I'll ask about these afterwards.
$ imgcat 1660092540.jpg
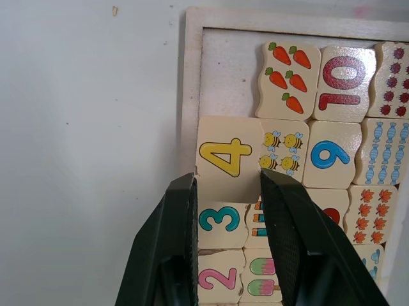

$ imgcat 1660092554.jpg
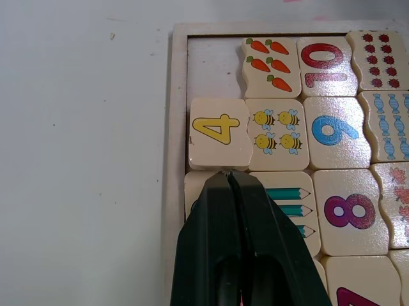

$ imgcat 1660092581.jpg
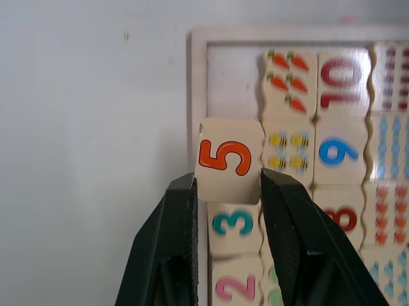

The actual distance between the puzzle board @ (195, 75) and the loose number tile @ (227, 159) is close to 6 cm.
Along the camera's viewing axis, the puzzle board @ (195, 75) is 13 cm out.
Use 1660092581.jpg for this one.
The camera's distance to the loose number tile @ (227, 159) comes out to 10 cm.
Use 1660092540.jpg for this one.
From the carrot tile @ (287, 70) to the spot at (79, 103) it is 10 cm.
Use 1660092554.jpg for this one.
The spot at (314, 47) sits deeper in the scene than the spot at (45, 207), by 2 cm.
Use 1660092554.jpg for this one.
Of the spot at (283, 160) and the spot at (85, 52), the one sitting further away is the spot at (85, 52).
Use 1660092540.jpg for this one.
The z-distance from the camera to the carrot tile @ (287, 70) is 12 cm.
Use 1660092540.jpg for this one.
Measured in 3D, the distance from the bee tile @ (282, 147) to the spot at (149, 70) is 8 cm.
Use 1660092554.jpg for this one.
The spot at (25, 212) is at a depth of 11 cm.
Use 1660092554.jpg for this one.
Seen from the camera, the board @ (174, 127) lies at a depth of 12 cm.
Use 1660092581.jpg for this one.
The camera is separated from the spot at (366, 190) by 13 cm.
